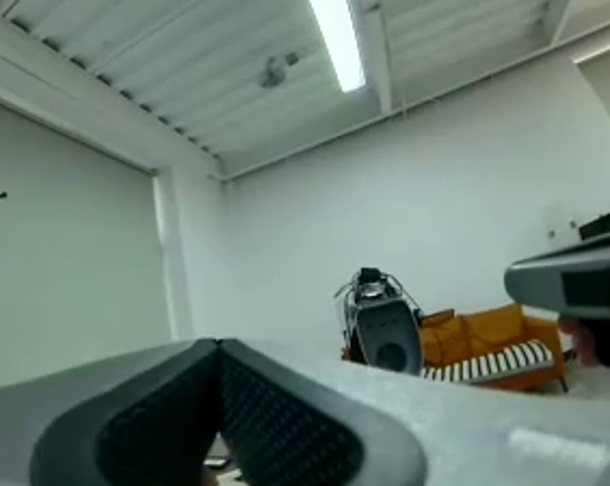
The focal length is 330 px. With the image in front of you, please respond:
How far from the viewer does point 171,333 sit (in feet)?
8.050

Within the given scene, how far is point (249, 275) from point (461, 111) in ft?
9.004

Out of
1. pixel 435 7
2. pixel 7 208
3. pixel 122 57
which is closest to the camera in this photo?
pixel 7 208

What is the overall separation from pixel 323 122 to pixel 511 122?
189.7 centimetres

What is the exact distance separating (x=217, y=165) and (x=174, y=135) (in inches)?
32.13

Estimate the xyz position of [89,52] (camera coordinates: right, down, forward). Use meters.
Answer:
(-1.337, -1.208, 1.535)

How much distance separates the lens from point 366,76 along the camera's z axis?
2.776 m

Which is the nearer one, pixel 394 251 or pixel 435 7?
pixel 435 7

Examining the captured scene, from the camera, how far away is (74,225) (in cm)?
172.5

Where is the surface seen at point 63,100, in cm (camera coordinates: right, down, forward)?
(-152.9, -89.4, 157.3)

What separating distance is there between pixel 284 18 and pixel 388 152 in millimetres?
1804

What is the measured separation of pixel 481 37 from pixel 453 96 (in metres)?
0.653

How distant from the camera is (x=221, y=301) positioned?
2945 mm

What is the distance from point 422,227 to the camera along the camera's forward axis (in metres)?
3.138

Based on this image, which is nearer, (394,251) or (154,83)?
(154,83)

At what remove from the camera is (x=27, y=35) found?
46.76 inches

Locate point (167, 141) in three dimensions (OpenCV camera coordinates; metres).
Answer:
(-1.170, -0.870, 2.547)

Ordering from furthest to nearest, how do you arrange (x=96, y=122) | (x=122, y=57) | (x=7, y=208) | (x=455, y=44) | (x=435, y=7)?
(x=455, y=44), (x=435, y=7), (x=96, y=122), (x=122, y=57), (x=7, y=208)

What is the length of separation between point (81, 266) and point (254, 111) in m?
1.984

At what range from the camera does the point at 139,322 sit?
6.994 feet

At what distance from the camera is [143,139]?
2.275 metres

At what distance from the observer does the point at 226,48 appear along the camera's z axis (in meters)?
1.944

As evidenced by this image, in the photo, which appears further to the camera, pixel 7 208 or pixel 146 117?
pixel 146 117
